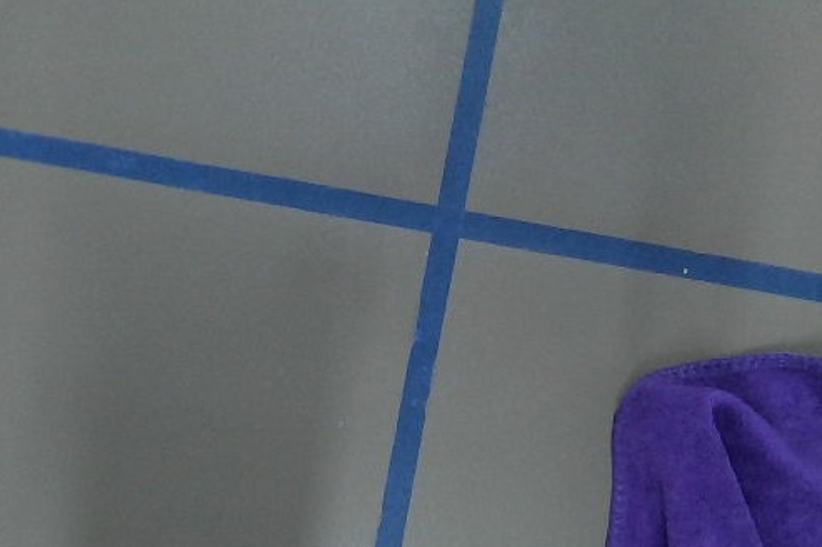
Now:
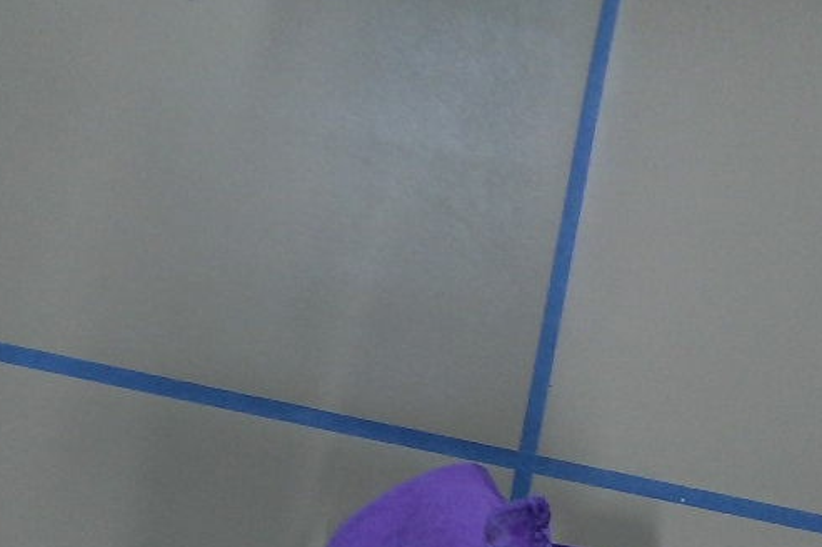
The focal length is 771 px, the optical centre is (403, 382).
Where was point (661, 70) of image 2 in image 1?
out of view
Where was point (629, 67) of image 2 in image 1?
out of view
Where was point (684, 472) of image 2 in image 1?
[356, 177]
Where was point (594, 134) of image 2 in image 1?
out of view
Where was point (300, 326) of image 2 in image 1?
out of view
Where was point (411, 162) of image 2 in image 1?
out of view
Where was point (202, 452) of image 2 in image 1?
out of view
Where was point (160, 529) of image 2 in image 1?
out of view
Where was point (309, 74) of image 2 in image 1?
out of view
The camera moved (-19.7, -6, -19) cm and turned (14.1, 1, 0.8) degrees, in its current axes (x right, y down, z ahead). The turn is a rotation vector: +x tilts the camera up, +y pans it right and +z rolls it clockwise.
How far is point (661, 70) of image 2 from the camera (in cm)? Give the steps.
Match in image 1: out of view, so can't triangulate
Depth ~ 51.7 cm
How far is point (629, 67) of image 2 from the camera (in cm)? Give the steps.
Match in image 1: out of view, so can't triangulate
Depth ~ 51.8 cm
